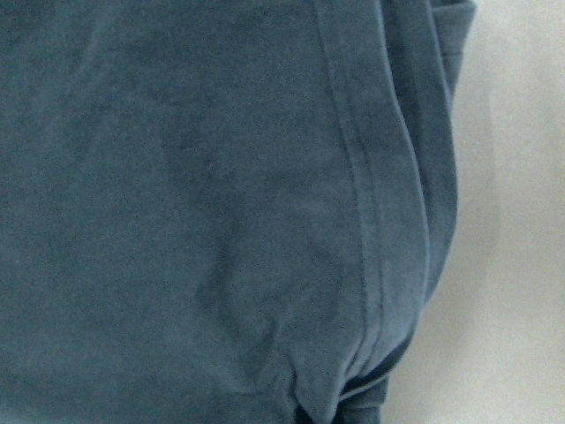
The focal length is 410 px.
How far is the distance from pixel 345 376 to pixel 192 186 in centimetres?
8.8

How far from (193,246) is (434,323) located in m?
0.095

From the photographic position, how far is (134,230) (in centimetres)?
14.9

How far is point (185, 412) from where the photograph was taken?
0.157 metres

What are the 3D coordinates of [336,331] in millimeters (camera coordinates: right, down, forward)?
(18, 42, 140)

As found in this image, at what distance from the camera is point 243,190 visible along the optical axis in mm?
148

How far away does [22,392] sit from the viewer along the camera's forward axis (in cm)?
15.6

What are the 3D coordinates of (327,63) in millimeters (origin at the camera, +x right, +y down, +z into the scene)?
(15, -51, 141)

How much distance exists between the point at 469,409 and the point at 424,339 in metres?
0.032

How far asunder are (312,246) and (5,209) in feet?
0.379

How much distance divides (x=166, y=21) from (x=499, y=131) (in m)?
0.125

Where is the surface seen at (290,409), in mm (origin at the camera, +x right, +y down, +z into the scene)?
(2, 74, 152)

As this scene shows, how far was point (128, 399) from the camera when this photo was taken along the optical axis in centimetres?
15.6

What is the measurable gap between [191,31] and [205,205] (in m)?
0.062

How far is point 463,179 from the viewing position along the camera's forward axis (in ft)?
0.490

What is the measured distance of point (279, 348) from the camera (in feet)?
0.484

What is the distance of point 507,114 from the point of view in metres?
0.147

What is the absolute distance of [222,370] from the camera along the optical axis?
0.152 meters
